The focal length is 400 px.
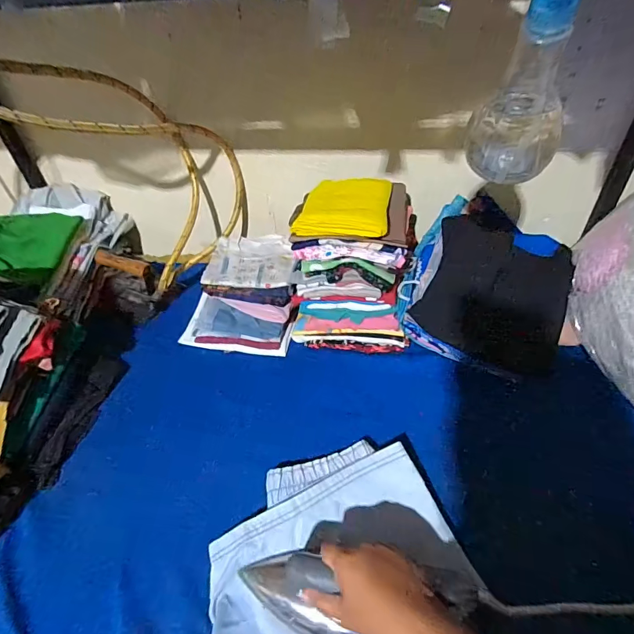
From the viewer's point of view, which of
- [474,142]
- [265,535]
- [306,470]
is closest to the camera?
[474,142]

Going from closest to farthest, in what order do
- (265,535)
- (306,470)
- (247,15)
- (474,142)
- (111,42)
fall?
1. (474,142)
2. (265,535)
3. (306,470)
4. (247,15)
5. (111,42)

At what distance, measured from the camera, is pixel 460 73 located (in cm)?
65.1

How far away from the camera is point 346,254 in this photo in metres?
0.63

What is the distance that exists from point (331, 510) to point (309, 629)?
0.406 feet

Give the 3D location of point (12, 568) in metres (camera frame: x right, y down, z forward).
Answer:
(-0.394, 0.325, 0.520)

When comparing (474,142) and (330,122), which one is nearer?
(474,142)

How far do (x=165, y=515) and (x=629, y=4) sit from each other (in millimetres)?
950

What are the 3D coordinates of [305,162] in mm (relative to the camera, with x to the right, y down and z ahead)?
(-23, -311, 808)

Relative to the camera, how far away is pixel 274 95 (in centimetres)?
72.5

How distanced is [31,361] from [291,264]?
43.7 cm

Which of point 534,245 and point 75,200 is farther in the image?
point 75,200

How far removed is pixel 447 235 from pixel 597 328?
28.4 centimetres

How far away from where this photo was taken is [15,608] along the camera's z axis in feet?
1.61

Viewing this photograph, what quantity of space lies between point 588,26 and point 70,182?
102.4cm

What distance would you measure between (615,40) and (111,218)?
0.99 m

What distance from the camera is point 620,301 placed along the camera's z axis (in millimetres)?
593

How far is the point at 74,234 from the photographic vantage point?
815 mm

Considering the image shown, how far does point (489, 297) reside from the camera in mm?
697

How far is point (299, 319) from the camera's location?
2.459ft

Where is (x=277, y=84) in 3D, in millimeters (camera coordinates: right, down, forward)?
(-70, -412, 712)

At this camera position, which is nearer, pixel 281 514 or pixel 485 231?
pixel 281 514

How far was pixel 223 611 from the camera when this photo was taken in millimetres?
449
